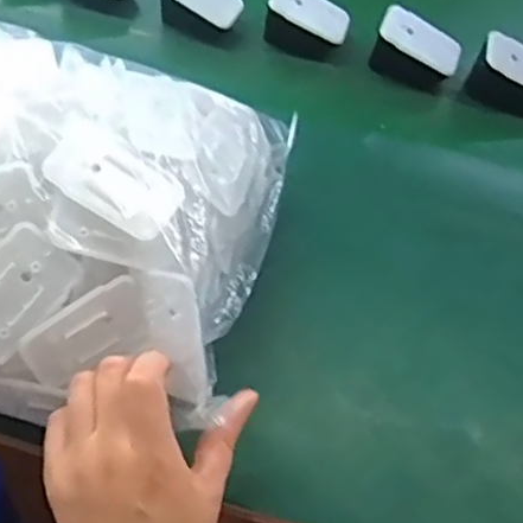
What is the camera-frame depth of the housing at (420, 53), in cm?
60.7
